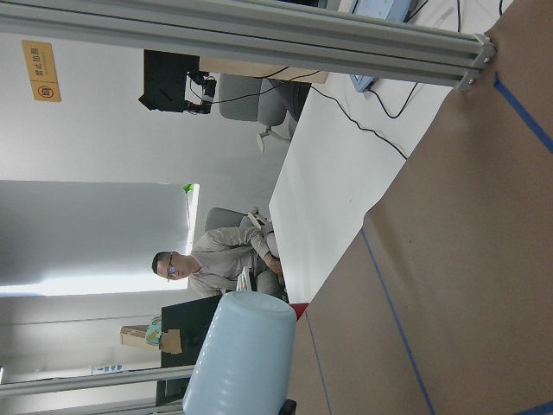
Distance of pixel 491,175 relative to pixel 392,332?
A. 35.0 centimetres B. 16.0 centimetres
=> A
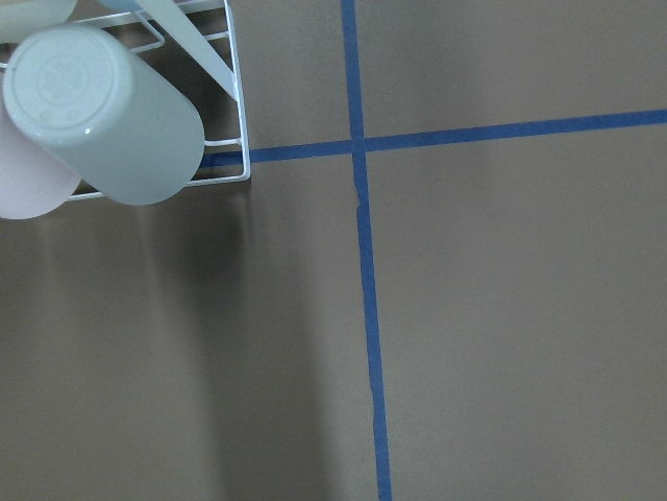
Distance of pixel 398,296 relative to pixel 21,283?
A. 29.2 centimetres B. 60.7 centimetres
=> A
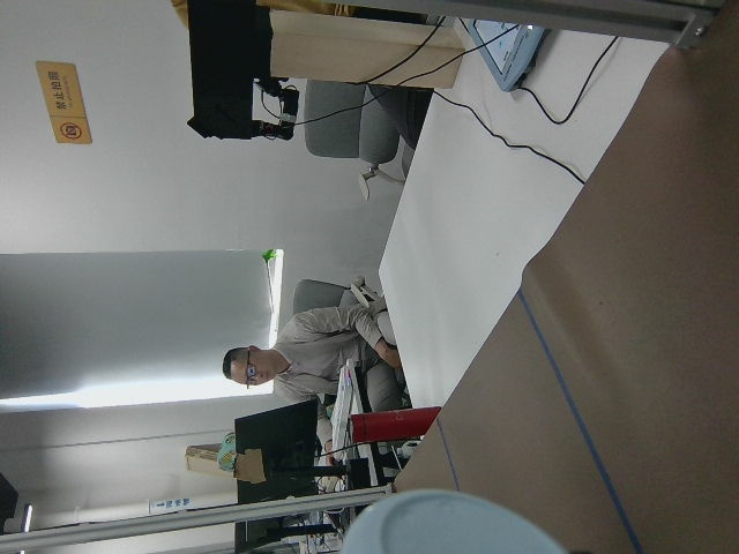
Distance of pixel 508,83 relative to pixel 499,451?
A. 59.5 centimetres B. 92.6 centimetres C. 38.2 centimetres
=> A
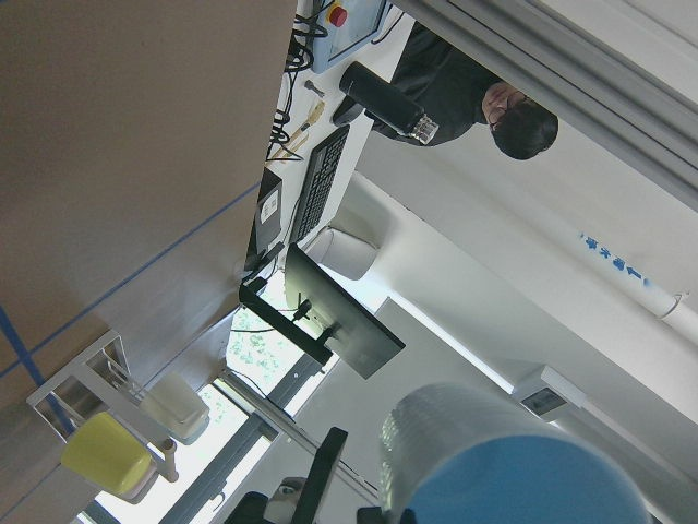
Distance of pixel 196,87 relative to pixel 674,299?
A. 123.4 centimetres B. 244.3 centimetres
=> B
